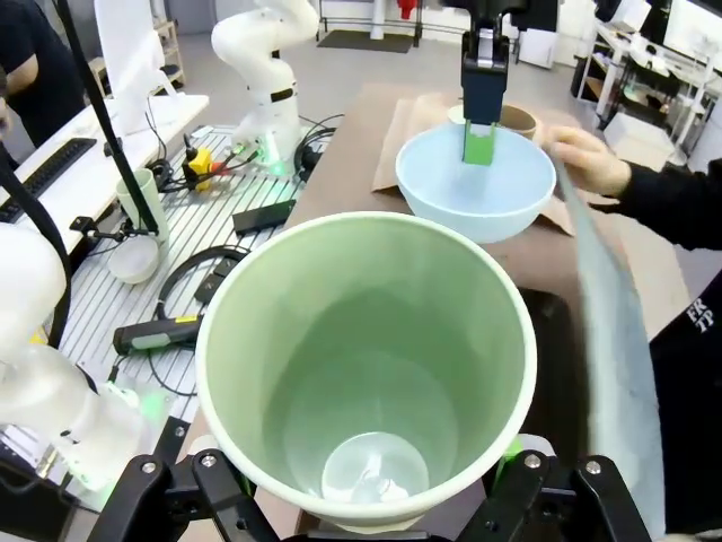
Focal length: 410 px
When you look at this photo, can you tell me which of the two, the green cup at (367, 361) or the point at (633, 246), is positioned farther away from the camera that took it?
The point at (633, 246)
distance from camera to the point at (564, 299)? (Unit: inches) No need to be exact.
22 inches
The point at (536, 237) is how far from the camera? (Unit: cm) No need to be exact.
65 centimeters
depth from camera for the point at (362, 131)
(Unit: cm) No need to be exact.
85 centimeters
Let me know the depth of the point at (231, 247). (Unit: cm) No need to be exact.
81 centimeters
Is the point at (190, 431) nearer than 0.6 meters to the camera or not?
Yep
